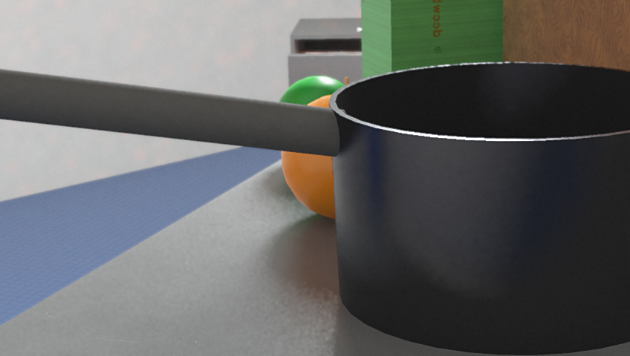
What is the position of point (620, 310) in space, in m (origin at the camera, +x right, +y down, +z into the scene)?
(0.131, 0.057, 0.590)

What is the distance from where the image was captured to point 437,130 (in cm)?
72.3

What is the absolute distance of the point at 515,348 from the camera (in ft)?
1.92

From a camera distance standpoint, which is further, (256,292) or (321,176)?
(321,176)

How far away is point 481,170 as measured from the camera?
566 mm

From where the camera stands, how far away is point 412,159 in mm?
578

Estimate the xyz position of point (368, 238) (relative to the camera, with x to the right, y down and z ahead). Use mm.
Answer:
(24, 27, 610)

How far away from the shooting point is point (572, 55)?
2.645 ft

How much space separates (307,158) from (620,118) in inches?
6.65

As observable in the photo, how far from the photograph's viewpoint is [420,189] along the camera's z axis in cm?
58.0

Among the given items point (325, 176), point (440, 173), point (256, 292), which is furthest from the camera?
point (325, 176)

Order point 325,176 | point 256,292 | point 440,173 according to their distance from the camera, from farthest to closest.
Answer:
point 325,176 → point 256,292 → point 440,173

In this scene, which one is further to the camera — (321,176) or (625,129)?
(321,176)

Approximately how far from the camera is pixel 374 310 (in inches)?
24.34

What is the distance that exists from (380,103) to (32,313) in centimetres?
20.1

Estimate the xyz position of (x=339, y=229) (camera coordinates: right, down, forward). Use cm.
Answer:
(1.2, 2.4, 64.0)

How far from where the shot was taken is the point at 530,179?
1.849 feet

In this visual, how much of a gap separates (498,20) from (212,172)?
3243mm

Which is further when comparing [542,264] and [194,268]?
[194,268]

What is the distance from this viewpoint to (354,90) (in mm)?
679

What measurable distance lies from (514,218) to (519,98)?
0.544ft

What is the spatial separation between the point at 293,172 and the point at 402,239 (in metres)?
0.18

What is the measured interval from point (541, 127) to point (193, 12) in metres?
3.56
